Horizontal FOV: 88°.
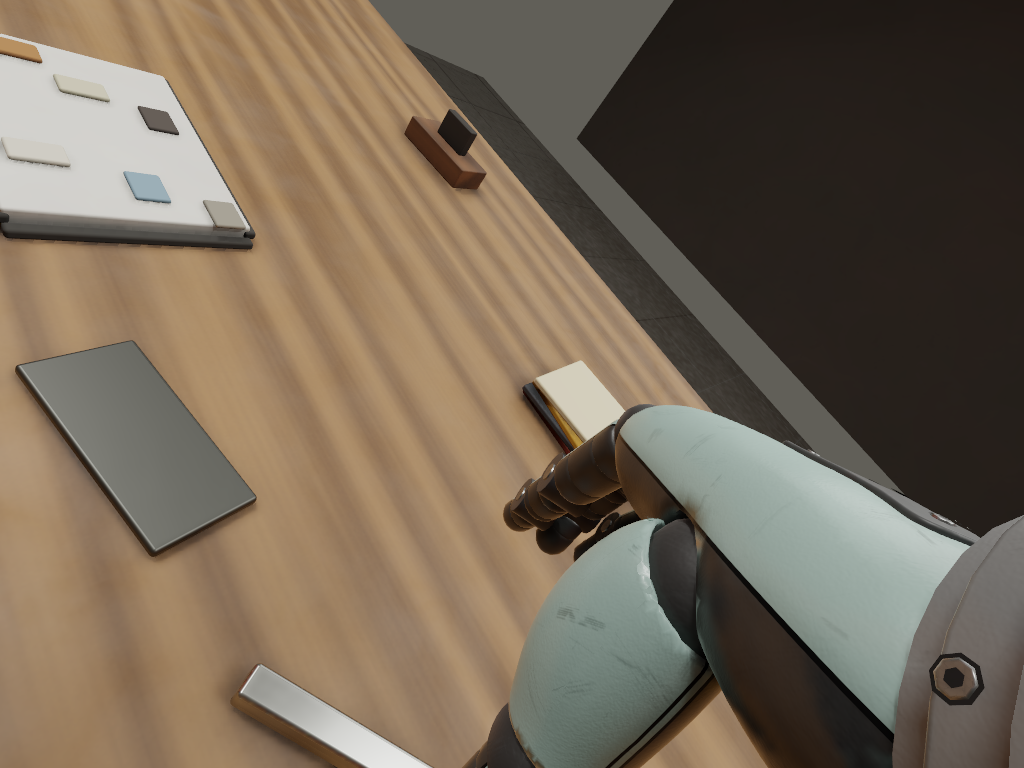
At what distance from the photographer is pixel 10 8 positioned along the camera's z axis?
1.297 feet

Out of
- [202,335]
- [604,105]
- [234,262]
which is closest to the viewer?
[202,335]

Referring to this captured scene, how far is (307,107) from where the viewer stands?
55.9cm

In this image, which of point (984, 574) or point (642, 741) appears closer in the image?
point (984, 574)

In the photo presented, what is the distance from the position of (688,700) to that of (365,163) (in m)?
0.58

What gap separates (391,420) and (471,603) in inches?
4.95

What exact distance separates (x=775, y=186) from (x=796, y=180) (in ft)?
0.45

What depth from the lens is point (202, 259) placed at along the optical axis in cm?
34.7

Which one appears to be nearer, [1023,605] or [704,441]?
[1023,605]

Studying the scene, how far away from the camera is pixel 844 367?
12.197 ft

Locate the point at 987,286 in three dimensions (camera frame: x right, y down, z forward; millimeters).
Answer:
(2856, -586, 3189)

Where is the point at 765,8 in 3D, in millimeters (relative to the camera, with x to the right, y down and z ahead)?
(1773, -2626, 3713)

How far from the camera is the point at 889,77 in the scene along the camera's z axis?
10.960 feet

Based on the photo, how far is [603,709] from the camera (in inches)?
3.24

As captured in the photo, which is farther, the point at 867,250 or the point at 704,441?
the point at 867,250

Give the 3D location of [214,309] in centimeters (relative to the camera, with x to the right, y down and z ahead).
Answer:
(-18.3, -4.6, 32.7)

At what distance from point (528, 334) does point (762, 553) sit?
458mm

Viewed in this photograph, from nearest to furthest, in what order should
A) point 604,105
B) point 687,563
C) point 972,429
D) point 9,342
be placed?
1. point 687,563
2. point 9,342
3. point 972,429
4. point 604,105

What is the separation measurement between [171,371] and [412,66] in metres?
0.75

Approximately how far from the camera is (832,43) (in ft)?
11.48

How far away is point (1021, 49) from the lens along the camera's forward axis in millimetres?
2962

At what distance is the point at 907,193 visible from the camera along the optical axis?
336.5 cm

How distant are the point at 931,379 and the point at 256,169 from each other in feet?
13.69
